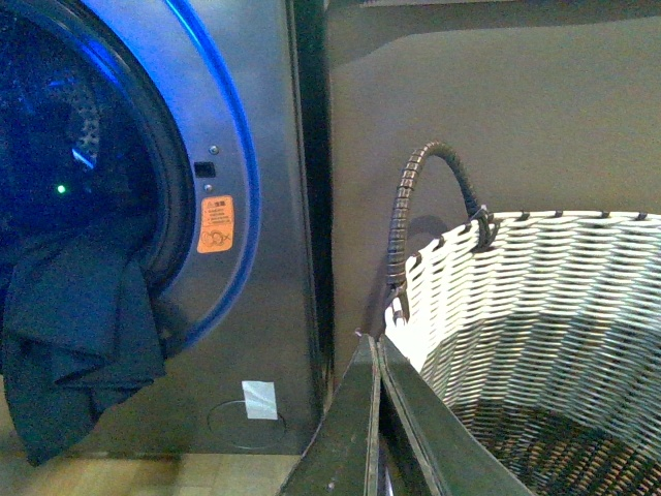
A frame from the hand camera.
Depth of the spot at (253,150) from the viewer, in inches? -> 15.0 in
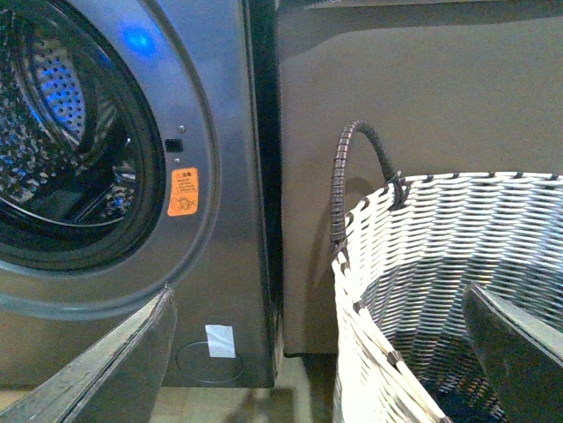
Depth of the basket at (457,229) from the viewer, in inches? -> 16.6 in
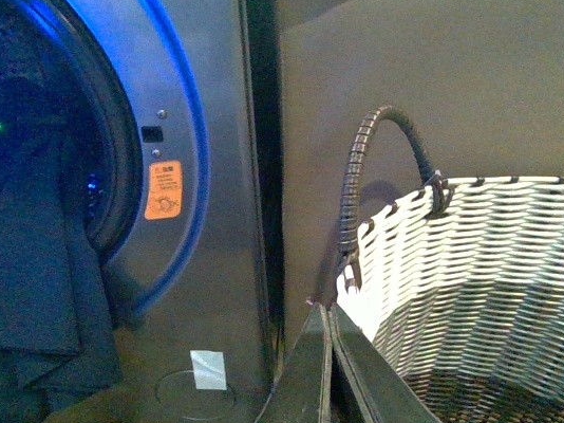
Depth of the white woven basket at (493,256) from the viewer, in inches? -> 16.9 in
